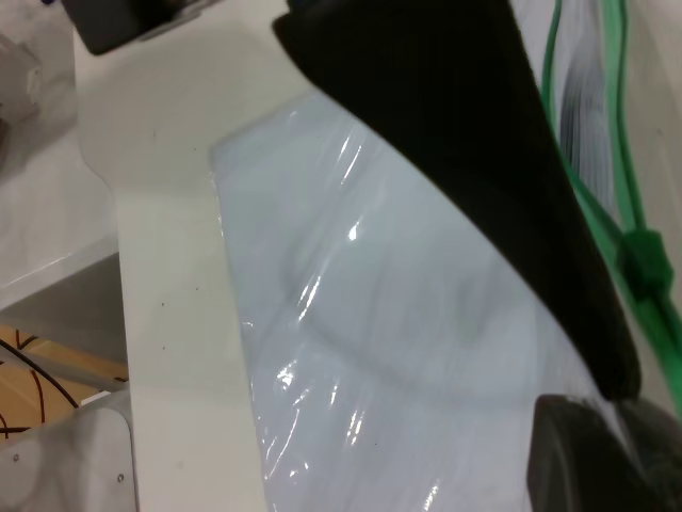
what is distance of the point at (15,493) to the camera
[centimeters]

Approx. 74.1 centimeters

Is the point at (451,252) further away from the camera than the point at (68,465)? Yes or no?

No

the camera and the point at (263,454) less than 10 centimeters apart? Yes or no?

No

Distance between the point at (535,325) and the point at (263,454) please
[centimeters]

Approx. 13.5 centimeters

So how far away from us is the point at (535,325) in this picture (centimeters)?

Approx. 26.3 centimeters

